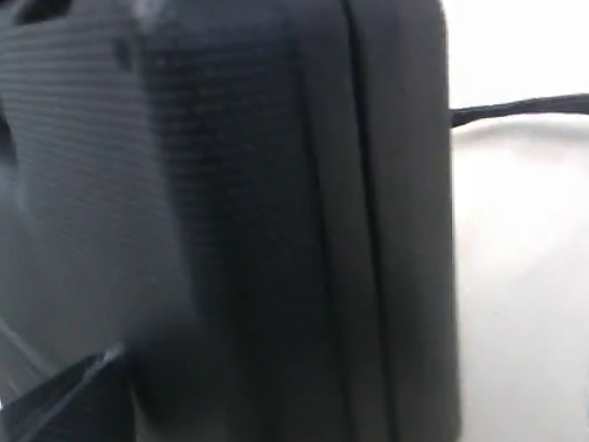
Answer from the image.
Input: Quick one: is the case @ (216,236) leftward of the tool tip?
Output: Yes.
